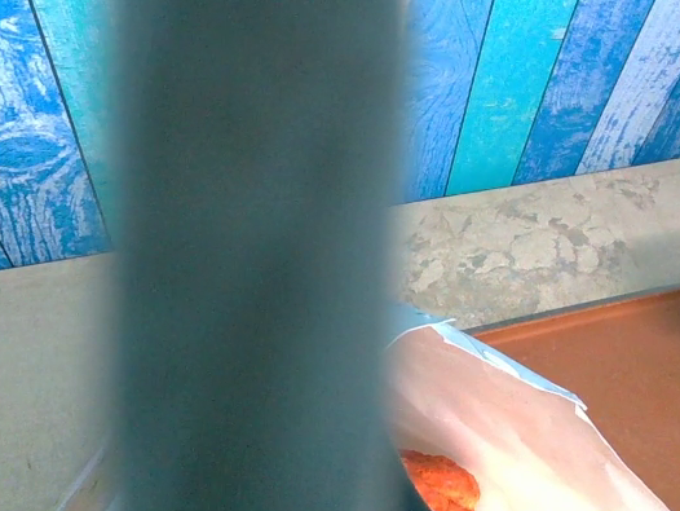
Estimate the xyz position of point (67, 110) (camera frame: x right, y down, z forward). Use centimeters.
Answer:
(-22.5, -11.9, 40.9)

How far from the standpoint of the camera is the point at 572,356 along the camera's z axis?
17.63 inches

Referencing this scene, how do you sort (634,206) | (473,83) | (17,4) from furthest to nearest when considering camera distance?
(634,206) → (473,83) → (17,4)

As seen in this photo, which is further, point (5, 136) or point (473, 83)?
point (473, 83)

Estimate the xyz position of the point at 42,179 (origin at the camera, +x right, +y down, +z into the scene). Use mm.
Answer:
(-265, -68, 442)

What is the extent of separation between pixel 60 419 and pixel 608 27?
621 millimetres

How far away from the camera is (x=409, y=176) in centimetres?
57.5

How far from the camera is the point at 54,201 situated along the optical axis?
46.1 cm

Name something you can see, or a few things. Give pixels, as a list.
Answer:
- orange loaf (445, 493)

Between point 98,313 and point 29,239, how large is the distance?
0.114 meters

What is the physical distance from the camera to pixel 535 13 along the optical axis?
476 mm

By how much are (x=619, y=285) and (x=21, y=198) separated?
58.3 centimetres

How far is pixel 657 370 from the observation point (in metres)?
0.443

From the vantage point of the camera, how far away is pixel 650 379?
43.6 cm

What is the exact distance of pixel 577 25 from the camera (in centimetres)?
49.8

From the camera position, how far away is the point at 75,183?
0.455 m

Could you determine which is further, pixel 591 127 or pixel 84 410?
pixel 591 127

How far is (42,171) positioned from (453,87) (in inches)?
15.59
